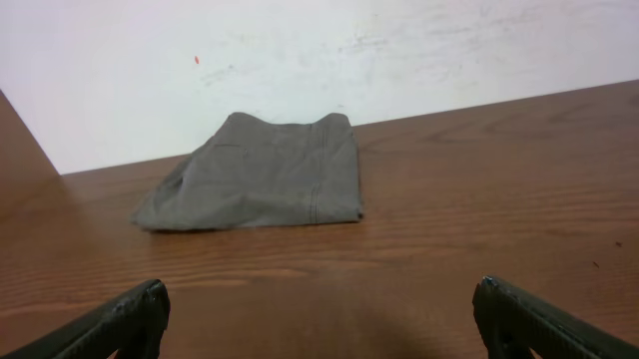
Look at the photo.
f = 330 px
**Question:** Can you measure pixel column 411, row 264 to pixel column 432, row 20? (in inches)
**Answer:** 16.0

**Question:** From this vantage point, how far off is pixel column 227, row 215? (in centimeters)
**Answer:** 39.5

